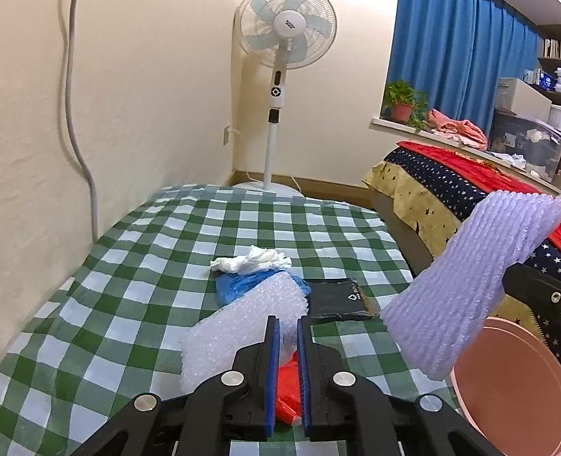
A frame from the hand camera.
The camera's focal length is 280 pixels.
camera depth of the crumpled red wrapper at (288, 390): 18.6 centimeters.
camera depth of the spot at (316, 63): 130.5 centimeters.
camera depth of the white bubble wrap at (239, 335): 13.1 centimeters.
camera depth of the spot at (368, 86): 136.0 centimeters.
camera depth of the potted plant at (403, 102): 156.7 centimeters.
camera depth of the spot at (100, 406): 15.5 centimeters.
